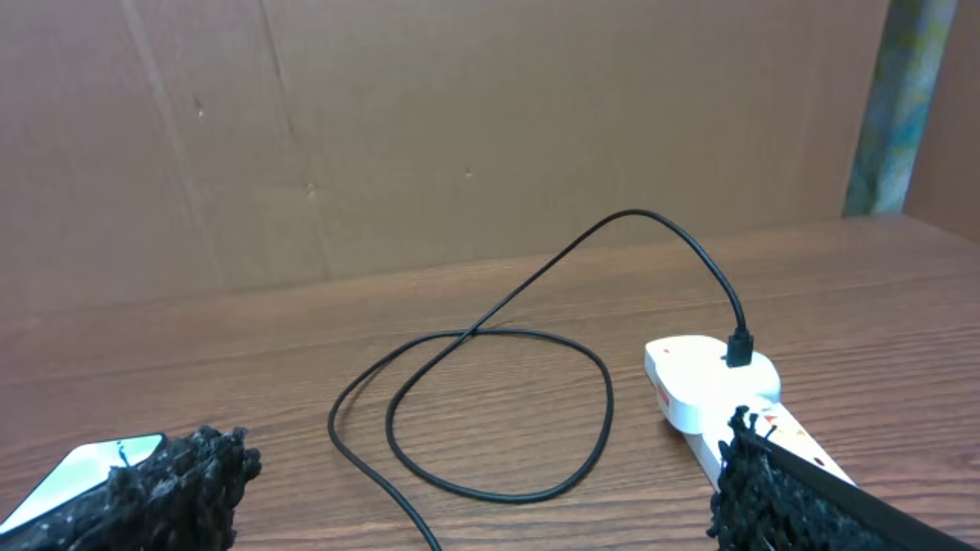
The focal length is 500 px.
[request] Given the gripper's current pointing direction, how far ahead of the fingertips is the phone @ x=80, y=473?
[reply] 19.5 centimeters.
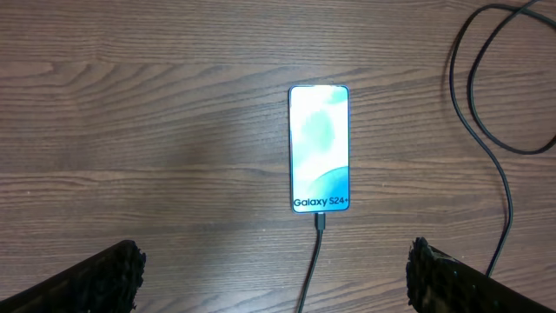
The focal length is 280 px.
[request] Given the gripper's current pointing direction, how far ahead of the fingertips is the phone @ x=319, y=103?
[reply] 26.9 centimeters.
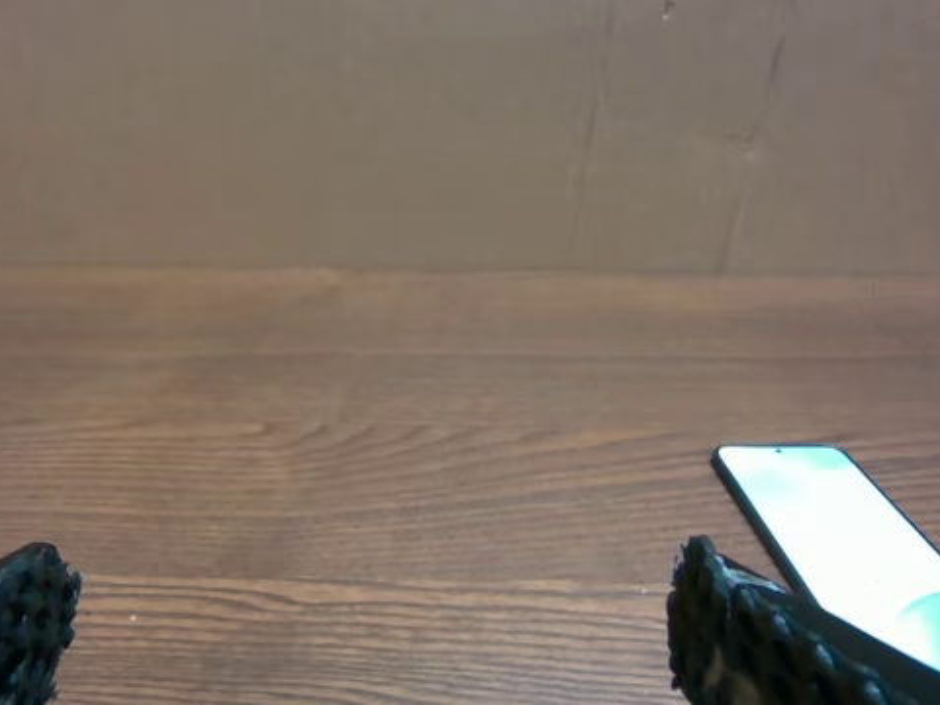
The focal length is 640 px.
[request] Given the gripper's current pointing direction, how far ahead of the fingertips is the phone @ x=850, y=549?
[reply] 15.9 centimeters.
